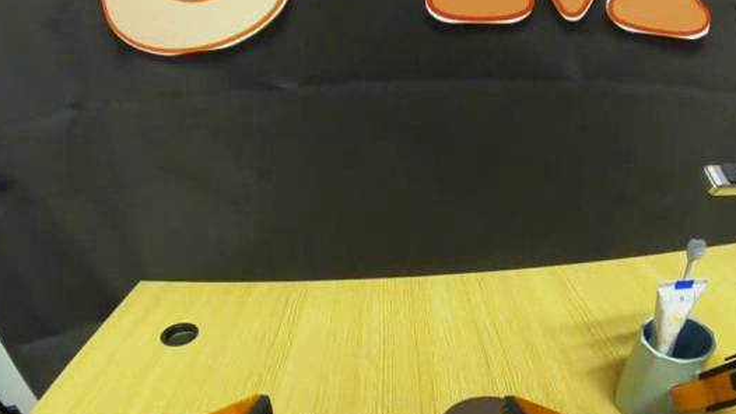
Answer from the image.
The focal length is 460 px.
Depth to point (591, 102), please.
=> 51.9 cm
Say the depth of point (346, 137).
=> 55.9 cm
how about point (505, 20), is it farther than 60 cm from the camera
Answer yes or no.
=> no
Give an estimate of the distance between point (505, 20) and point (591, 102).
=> 16.9 cm
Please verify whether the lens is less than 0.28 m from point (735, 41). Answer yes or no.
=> no
